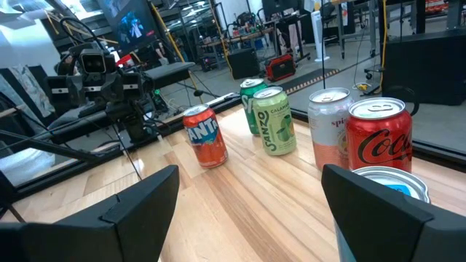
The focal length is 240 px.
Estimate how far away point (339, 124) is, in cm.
32.0
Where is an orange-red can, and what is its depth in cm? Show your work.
Location: (204, 137)
Opposite edges: (195, 106), (215, 166)
Span in the image = sqrt((215 - 195)**2 + (166 - 106)**2) = 63 px
Real span ~ 12.6 cm
Distance = focal length * real span / span in the image = 240 * 12.6 / 63 = 48.0 cm
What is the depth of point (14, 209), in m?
0.548
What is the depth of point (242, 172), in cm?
44.5
